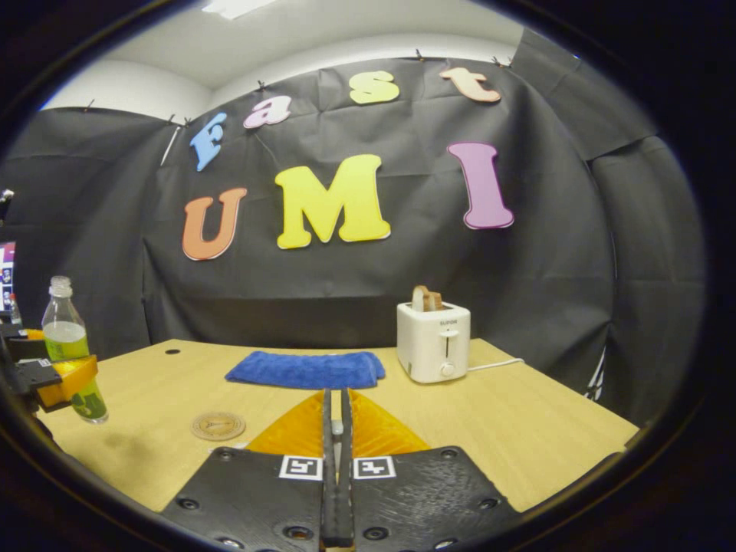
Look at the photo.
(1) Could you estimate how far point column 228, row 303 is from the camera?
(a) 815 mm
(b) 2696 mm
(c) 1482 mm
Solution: a
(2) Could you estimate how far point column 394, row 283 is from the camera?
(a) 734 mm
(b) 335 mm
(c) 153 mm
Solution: a
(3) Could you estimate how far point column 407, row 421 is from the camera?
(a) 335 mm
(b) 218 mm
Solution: a
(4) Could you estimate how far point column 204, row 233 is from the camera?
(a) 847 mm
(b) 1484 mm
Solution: a
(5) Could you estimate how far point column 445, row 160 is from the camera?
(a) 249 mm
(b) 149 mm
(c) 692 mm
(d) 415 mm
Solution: c
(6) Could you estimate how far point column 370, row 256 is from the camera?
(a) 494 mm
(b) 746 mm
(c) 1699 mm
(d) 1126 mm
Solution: b
